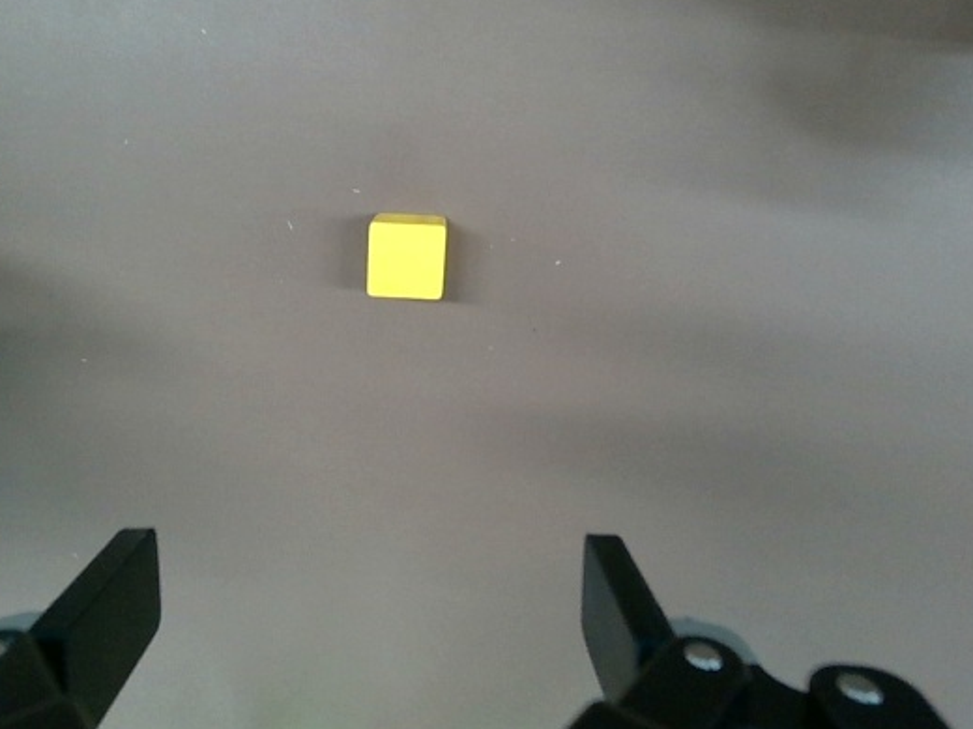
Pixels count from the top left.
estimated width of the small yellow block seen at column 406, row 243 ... 49 millimetres
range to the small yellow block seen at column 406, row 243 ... 471 millimetres
